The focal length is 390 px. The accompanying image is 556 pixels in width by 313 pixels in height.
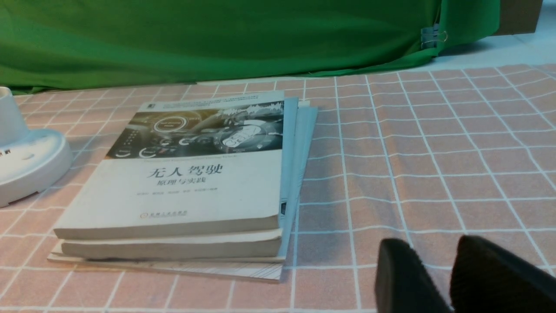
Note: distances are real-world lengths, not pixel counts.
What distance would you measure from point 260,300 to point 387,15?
0.50 metres

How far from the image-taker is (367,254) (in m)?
0.30

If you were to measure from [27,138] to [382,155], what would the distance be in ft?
1.26

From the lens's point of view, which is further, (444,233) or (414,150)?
(414,150)

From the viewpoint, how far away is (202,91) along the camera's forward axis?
626 mm

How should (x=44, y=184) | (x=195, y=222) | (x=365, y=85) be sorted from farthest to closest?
(x=365, y=85) > (x=44, y=184) > (x=195, y=222)

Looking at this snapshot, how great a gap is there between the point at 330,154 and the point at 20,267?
303 millimetres

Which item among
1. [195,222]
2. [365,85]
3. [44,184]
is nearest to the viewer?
[195,222]

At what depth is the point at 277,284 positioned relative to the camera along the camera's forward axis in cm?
28.4

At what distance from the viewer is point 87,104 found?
628 millimetres

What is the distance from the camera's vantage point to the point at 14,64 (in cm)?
66.6

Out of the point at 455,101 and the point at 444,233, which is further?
the point at 455,101

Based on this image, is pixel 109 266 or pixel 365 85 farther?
pixel 365 85

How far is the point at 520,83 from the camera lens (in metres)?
0.51

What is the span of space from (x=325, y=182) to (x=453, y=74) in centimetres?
30.6

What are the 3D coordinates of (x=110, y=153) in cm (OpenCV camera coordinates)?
(-16.8, -1.0, 37.9)

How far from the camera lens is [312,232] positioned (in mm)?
328

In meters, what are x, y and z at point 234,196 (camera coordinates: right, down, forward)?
(-0.039, 0.024, 0.295)

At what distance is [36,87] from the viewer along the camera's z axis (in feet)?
2.25

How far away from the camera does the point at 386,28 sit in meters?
0.62

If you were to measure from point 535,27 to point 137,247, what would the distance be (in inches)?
28.05

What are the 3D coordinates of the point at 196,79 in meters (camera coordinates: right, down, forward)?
(-0.150, -0.142, 0.664)

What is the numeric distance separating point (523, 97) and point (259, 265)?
39.4 centimetres
